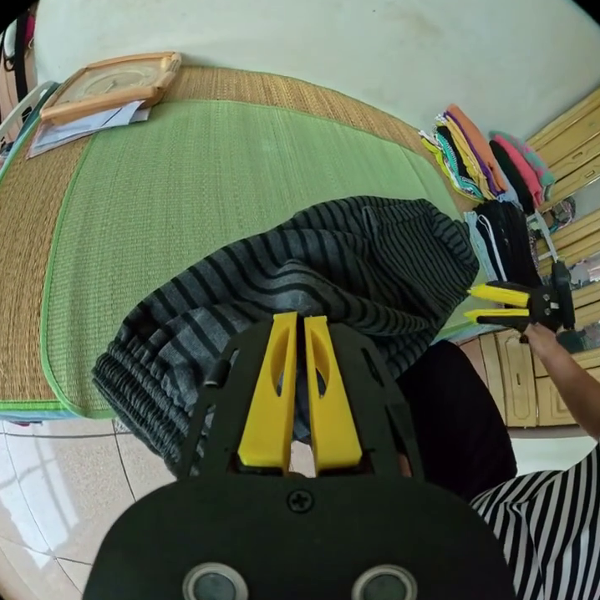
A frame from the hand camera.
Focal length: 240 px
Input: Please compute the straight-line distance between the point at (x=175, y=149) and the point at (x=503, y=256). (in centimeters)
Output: 110 centimeters.
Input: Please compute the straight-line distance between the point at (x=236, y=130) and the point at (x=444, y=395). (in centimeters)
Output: 79 centimeters.
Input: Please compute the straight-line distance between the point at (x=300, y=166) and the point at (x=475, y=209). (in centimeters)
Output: 74 centimeters.
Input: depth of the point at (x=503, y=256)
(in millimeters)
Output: 698 millimeters.
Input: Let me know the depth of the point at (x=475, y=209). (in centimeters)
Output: 76 centimeters.
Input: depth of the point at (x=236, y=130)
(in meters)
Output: 0.50 meters.
